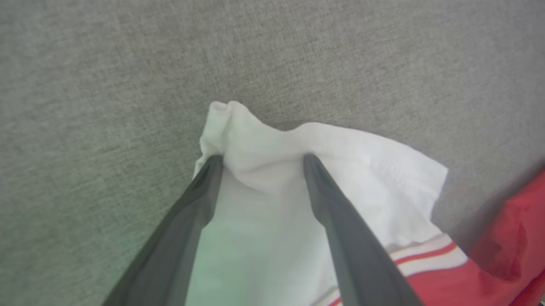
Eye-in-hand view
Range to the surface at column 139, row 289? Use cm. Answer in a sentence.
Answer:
The distance from the camera to the surface at column 139, row 289 is 5.0 cm.
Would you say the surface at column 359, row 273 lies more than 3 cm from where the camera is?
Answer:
yep
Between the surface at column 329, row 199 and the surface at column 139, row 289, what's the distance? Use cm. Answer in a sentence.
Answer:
The vector from the surface at column 329, row 199 to the surface at column 139, row 289 has a length of 6.4 cm.
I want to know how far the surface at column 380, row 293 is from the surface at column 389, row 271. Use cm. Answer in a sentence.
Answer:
The segment joining the surface at column 380, row 293 and the surface at column 389, row 271 has a length of 0.6 cm.
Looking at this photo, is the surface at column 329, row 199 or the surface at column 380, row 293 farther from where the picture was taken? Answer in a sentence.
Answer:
When the surface at column 329, row 199 and the surface at column 380, row 293 are compared by camera distance, the farther is the surface at column 329, row 199.
